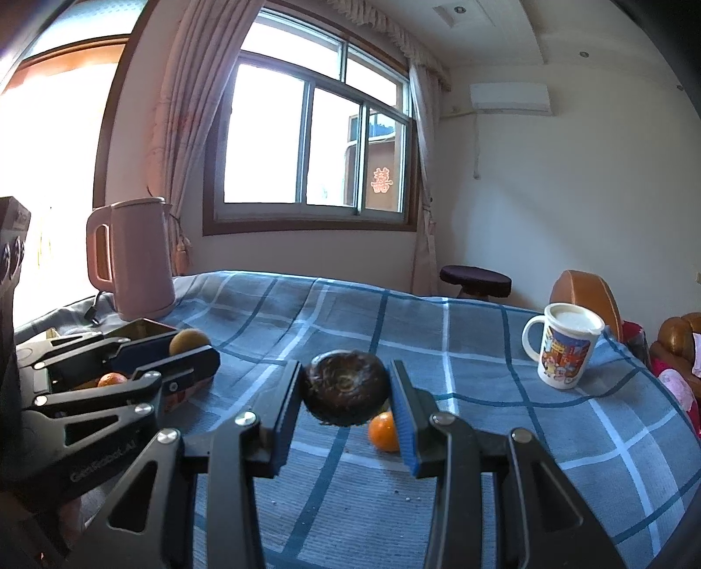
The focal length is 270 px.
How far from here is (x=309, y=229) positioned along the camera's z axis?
155.8cm

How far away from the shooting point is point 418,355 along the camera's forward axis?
1.171ft

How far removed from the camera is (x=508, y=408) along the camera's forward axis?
9.46 inches

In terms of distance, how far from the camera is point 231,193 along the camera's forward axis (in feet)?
4.106

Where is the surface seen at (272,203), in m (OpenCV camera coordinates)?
(-0.387, -0.540, 1.400)

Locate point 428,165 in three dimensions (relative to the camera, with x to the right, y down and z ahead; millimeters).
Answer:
(781, -1212, 2111)

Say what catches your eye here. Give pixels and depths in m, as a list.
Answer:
- orange (384,432): 0.193 m

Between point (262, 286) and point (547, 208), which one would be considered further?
point (547, 208)

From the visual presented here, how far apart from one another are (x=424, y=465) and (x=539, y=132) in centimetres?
271.5

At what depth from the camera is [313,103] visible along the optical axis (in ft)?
4.453

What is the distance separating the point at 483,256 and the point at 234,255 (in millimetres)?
2124

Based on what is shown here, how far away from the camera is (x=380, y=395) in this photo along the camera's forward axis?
0.104 m

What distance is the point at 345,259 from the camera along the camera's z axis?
1.847m

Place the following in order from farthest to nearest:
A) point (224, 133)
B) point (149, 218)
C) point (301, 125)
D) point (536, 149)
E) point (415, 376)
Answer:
point (536, 149)
point (301, 125)
point (224, 133)
point (149, 218)
point (415, 376)

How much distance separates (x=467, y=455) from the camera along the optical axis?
0.058 meters

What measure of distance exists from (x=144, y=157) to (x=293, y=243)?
95.3 centimetres

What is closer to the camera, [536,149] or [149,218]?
[149,218]

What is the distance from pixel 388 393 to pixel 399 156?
2.512 m
